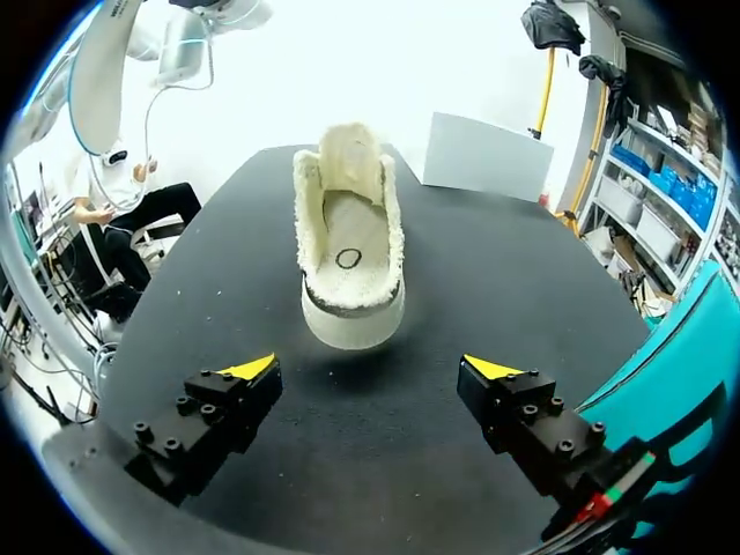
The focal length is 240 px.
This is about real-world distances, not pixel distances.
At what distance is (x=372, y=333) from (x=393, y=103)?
1521 mm

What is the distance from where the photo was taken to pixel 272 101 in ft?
3.551

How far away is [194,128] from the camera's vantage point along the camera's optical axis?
1.044 metres

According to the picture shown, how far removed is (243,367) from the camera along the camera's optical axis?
0.085 metres

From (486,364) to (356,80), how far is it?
5.098ft

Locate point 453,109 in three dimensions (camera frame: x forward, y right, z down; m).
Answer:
(1.258, 0.526, -1.086)

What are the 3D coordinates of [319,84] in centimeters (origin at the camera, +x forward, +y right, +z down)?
(107.5, -31.3, -111.2)

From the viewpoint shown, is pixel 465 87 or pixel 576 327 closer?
pixel 576 327

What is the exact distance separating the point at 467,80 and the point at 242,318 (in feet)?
5.777

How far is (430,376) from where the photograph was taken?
0.153 metres

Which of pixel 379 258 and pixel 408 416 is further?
pixel 379 258

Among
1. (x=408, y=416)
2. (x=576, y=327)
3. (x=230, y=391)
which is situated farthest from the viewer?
(x=576, y=327)

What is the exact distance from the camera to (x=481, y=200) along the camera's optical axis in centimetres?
39.8

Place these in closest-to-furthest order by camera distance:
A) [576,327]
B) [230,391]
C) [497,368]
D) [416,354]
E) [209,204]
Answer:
[230,391] → [497,368] → [416,354] → [576,327] → [209,204]

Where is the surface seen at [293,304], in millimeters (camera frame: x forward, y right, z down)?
(191, -66, 24)

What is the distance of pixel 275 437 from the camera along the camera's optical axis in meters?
0.112

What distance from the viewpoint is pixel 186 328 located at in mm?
159

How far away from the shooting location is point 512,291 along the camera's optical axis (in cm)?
22.2

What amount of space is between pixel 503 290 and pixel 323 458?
0.709 ft

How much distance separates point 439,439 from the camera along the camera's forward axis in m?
0.119

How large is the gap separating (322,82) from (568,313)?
5.047ft

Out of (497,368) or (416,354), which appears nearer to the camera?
(497,368)

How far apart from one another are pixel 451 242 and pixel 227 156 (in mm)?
1597
